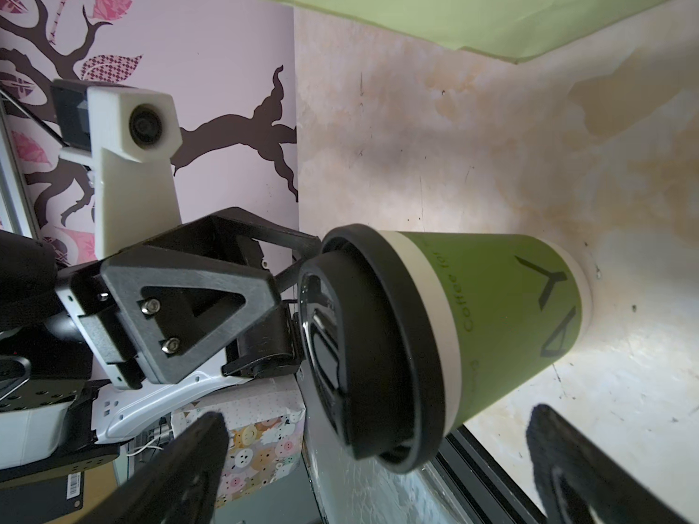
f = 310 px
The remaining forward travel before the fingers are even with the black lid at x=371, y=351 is 0.008 m.
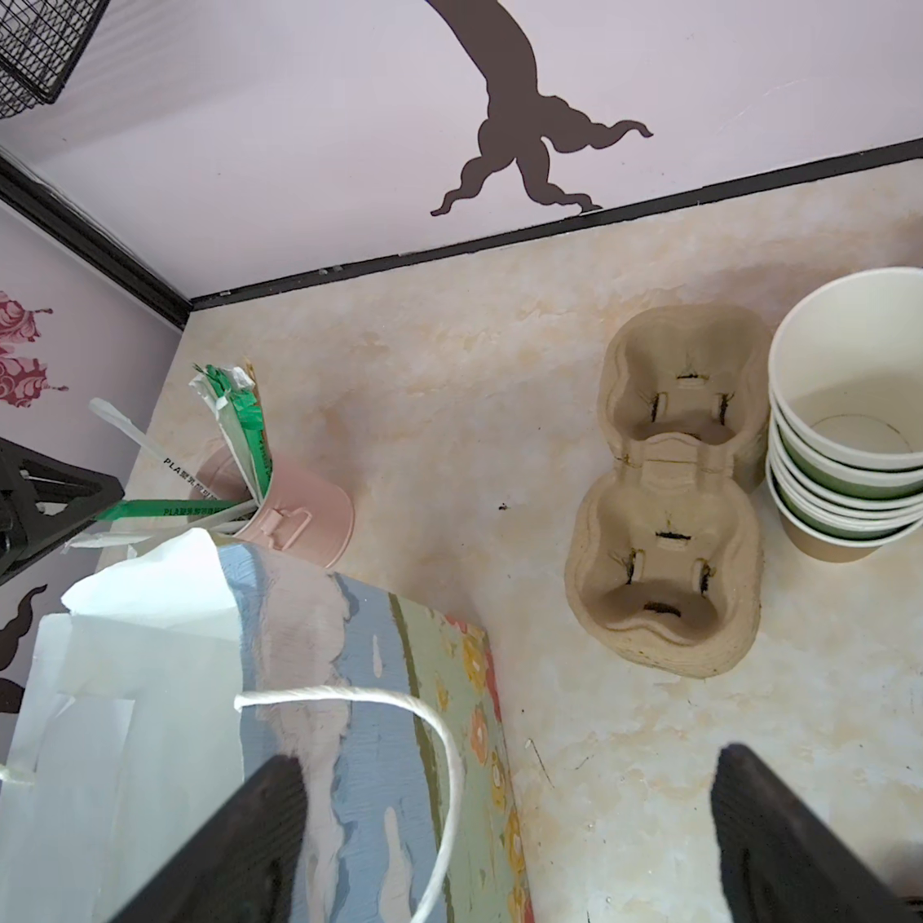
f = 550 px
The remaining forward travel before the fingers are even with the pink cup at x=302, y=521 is 0.352 m.
